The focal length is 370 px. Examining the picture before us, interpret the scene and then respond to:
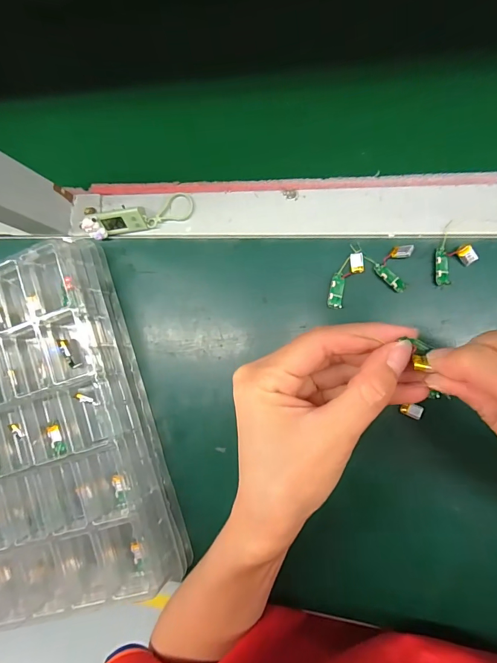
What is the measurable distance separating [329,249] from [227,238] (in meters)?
0.088

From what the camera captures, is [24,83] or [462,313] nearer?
[462,313]

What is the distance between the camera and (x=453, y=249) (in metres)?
0.279

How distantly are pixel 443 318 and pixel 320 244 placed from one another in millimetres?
111

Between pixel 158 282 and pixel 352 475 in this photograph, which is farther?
pixel 158 282

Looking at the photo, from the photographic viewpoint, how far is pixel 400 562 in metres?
0.274

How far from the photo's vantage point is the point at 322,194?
30.5cm

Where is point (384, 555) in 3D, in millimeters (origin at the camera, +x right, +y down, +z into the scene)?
(102, 169, 277)

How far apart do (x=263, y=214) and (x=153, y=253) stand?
0.346 feet

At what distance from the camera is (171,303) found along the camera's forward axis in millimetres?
331

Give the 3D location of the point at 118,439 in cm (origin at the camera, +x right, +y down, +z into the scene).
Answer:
(-10.3, 8.5, 29.2)

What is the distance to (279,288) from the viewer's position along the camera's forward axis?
31.1cm

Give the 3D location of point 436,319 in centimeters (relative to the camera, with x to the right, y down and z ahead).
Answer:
(14.5, -1.0, 28.4)

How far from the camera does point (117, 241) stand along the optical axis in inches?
13.55

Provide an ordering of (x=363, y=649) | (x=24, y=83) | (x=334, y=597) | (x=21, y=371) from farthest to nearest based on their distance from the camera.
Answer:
(x=24, y=83), (x=21, y=371), (x=334, y=597), (x=363, y=649)

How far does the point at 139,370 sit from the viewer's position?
0.337 m

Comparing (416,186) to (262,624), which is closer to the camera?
(262,624)

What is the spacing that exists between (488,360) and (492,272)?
168mm

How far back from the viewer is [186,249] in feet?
1.077

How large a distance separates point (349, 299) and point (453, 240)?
8.8cm

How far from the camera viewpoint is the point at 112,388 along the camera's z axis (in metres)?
0.304

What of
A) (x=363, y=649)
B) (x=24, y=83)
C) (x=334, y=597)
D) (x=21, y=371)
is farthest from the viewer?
(x=24, y=83)

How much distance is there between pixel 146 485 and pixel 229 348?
0.131m
